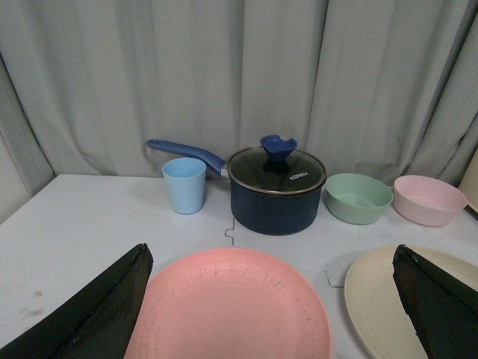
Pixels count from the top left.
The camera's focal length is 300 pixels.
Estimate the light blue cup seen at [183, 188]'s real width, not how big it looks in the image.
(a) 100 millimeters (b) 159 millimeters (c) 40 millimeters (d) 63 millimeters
(d)
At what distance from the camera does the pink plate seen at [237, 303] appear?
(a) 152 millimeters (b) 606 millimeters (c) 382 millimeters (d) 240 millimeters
(c)
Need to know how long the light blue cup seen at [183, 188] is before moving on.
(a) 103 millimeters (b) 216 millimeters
(a)
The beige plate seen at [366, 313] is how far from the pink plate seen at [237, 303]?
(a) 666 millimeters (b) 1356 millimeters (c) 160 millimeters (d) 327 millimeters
(c)
